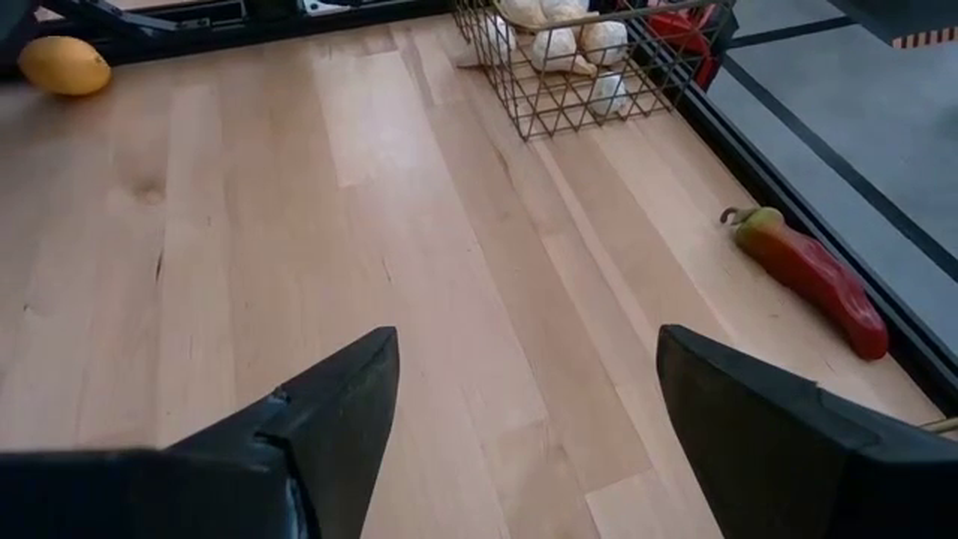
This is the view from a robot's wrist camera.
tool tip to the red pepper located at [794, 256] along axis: 0.233 metres
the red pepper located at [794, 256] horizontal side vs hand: Right
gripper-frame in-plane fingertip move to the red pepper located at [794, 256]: Right 0.215 metres, then down 0.058 metres
